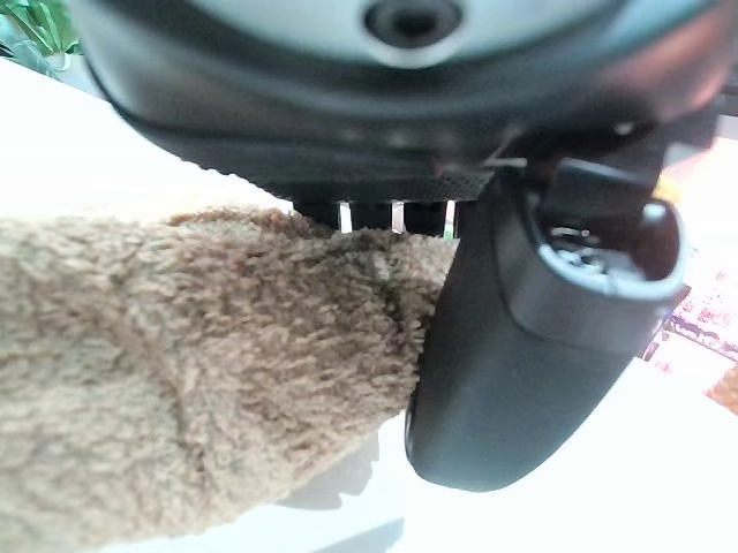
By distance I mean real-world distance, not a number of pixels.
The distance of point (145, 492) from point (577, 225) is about 10.3 cm.
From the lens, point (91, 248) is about 7.2 cm away.
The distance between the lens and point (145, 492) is 7.4 cm.
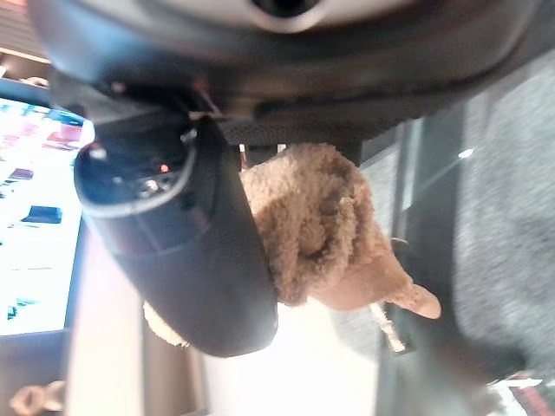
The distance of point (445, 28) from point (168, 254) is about 6.9 cm.
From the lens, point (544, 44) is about 9.4 cm away.
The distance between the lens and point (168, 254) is 6.3 cm.
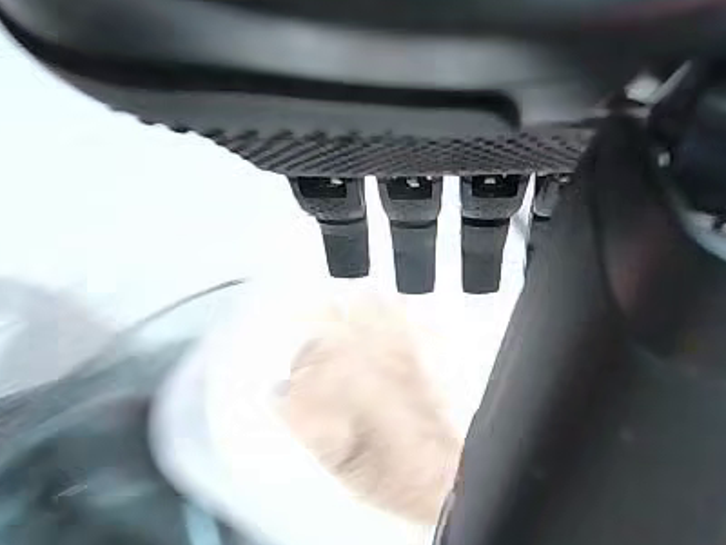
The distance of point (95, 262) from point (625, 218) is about 75.1 cm.
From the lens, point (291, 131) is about 7.3 cm away.
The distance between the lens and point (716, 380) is 5.5 cm.
